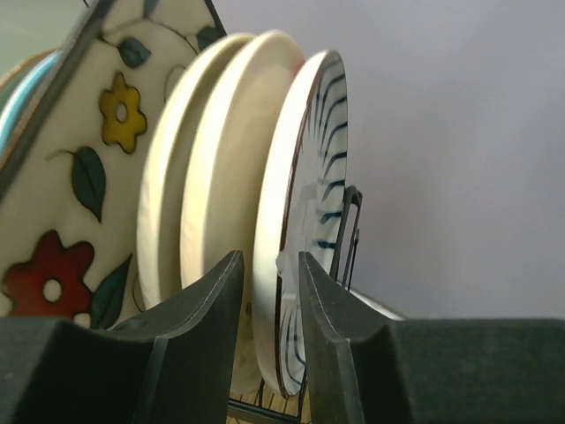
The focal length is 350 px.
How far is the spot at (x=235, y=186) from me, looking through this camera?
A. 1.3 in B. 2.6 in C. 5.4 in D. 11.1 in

C

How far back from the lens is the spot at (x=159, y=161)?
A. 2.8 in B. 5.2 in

B

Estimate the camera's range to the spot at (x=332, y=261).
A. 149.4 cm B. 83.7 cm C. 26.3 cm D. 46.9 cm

C

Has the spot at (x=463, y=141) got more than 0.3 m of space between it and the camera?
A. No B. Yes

B

